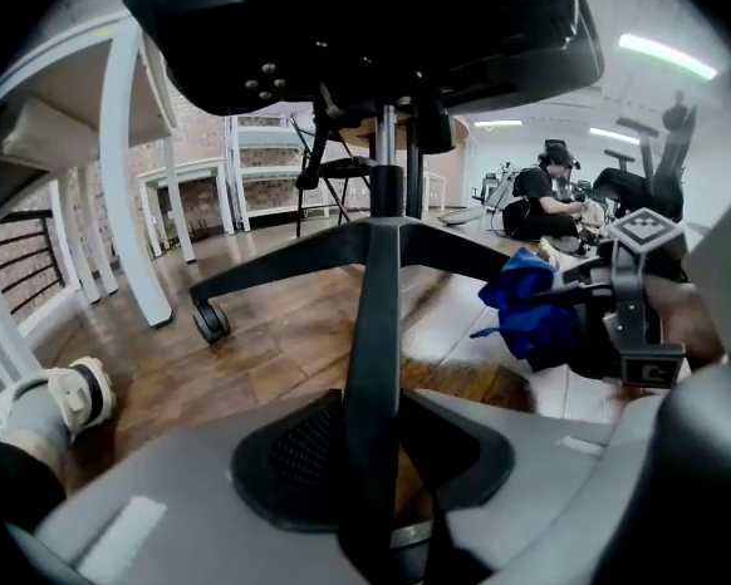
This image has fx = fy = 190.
point <309, 310> z distance from camera:
36cm.
the caster at <209, 322> depth estimate:
26cm.
the caster at <209, 322> distance from point <334, 284>:
28cm.
front-most of point <334, 284>, point <294, 202>:
Point <334, 284>.
